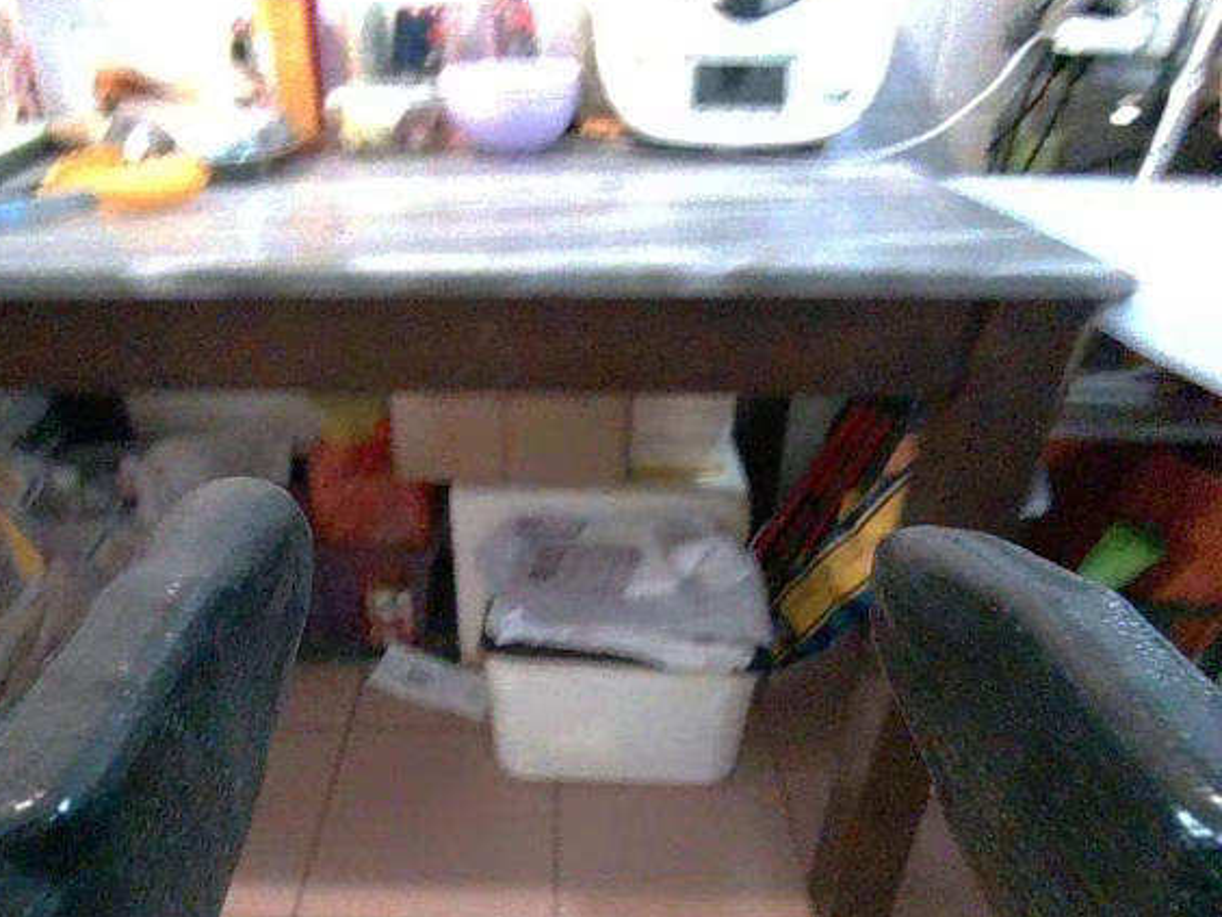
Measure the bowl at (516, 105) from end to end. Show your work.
True span ~ 13.0 cm
Edge pixels: (445, 105), (577, 105)
Span in the image = 577 - 445 = 132 px
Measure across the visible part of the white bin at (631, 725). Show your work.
True span ~ 28.6 cm
Edge pixels: (492, 714), (741, 734)
Span in the image = sqrt((741 - 492)**2 + (734 - 714)**2) = 250 px
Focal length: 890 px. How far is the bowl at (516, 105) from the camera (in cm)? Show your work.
Depth = focal length * true span / span in the image = 890 * 13.0 / 132 = 87.7 cm
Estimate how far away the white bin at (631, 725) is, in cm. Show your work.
Depth = focal length * true span / span in the image = 890 * 28.6 / 250 = 101.8 cm
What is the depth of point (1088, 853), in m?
0.07
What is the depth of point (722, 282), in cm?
52.7
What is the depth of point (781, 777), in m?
1.08
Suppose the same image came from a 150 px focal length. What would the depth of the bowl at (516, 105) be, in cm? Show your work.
Depth = focal length * true span / span in the image = 150 * 13.0 / 132 = 14.8 cm
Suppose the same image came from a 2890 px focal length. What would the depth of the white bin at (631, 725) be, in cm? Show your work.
Depth = focal length * true span / span in the image = 2890 * 28.6 / 250 = 330.6 cm
